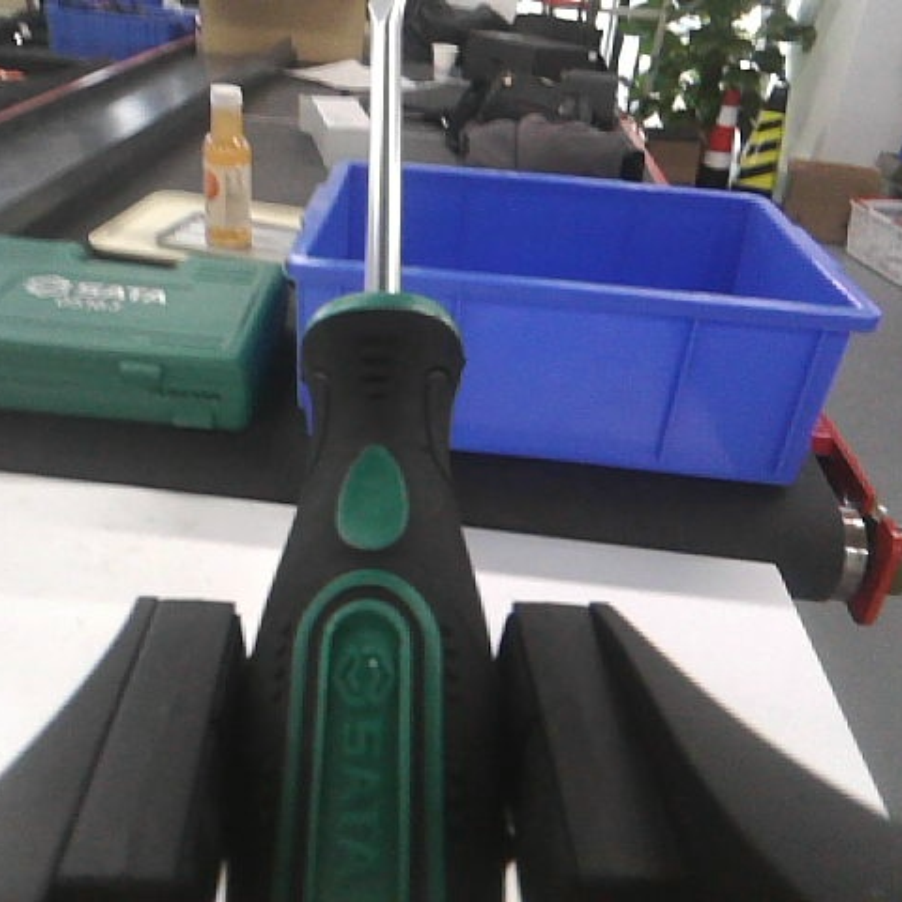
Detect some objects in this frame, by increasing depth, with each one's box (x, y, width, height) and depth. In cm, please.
- blue plastic bin: [289, 163, 590, 320], 76.0 cm
- beige plastic tray: [88, 190, 215, 73], 132.0 cm
- white box: [299, 94, 71, 73], 165.9 cm

